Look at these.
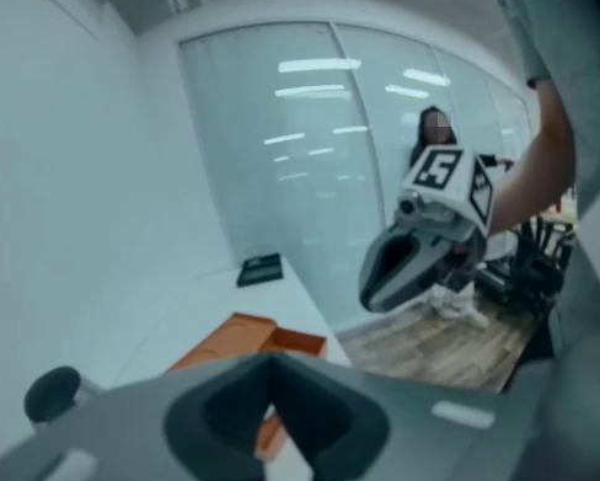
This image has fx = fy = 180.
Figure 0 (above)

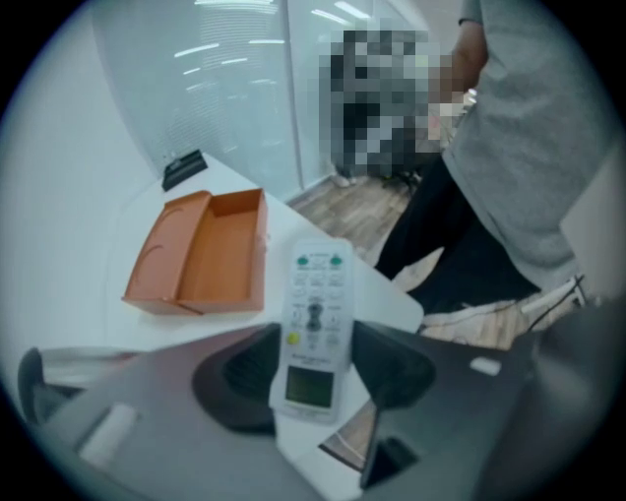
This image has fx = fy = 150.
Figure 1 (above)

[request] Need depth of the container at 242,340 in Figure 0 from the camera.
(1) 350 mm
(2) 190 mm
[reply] 1
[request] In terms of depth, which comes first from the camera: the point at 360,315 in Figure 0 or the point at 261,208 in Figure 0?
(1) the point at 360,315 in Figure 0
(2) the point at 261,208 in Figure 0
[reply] 2
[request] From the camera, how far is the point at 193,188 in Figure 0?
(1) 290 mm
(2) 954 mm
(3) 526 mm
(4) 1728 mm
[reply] 2
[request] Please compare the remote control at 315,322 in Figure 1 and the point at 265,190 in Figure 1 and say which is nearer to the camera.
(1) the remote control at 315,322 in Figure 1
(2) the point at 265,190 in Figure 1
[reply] 1
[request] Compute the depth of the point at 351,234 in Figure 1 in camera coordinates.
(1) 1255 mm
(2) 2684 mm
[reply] 1
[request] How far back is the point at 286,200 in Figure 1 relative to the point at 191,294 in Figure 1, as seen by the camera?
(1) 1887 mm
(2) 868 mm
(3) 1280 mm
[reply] 3
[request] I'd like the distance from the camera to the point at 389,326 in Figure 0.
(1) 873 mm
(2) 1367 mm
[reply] 2
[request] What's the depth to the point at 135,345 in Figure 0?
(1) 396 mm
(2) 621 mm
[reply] 1
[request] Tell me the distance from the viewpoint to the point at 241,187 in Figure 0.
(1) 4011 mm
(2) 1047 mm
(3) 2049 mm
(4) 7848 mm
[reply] 2
